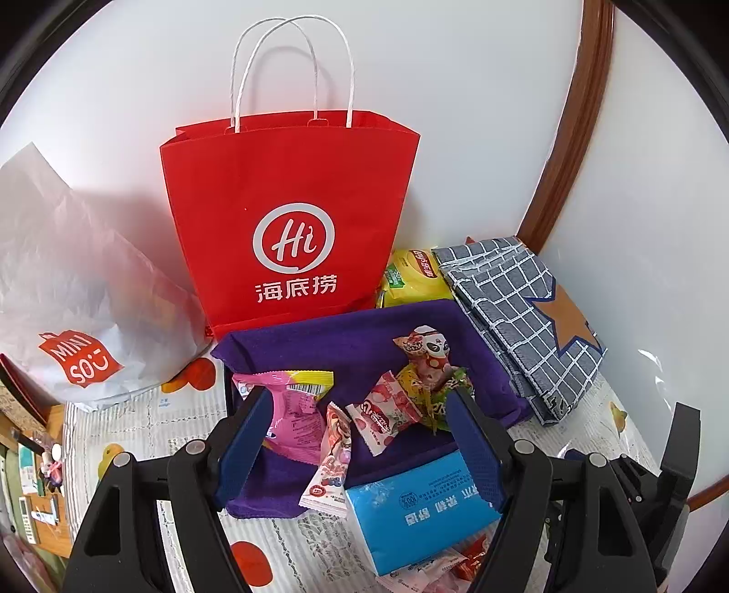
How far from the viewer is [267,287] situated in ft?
0.986

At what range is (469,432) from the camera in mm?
86

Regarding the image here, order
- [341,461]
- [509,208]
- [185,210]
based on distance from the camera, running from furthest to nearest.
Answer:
[509,208] > [341,461] > [185,210]

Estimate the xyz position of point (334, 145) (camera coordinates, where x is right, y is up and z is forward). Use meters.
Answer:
(-0.021, 0.145, 0.204)

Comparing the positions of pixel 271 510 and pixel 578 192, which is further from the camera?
pixel 578 192

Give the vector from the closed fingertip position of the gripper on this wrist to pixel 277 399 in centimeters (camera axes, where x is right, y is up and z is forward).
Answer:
(-7.7, -4.2, 11.6)

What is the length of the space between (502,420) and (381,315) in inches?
8.32

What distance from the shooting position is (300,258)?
286mm

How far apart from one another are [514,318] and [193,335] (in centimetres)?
48.4

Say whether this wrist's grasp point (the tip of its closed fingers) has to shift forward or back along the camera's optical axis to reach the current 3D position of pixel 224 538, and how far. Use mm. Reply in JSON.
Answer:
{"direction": "back", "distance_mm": 85}

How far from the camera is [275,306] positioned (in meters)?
0.324

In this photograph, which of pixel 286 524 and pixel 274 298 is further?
pixel 274 298

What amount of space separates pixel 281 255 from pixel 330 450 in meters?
0.196

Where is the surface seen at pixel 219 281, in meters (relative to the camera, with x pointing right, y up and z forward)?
(-0.147, 0.038, 0.267)

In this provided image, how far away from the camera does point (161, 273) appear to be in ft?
0.887

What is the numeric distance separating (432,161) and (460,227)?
0.573 ft

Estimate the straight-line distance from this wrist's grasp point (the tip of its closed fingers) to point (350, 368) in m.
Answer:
0.224

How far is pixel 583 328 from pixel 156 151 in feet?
2.358

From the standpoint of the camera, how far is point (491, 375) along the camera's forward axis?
332mm

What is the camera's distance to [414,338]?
322mm

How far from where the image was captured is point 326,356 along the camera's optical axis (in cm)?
35.8

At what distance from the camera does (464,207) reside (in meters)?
0.478

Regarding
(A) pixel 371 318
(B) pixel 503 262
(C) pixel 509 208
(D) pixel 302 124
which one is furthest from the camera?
(C) pixel 509 208

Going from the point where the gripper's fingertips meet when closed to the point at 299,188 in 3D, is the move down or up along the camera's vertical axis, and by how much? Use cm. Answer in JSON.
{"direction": "up", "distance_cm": 14.8}

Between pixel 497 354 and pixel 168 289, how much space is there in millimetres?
456

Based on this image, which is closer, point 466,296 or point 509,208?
point 466,296

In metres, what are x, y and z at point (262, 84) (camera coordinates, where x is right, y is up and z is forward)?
(-0.105, 0.253, 0.212)
